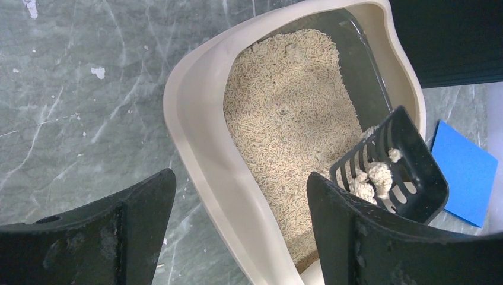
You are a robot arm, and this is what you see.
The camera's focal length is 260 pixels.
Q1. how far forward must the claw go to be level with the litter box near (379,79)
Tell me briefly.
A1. Close to 19.8 cm.

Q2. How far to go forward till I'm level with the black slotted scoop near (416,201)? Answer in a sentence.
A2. It's 3.7 cm.

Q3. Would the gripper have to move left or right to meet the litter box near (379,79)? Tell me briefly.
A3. Right.

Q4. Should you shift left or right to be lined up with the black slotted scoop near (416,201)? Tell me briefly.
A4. Hmm, right.

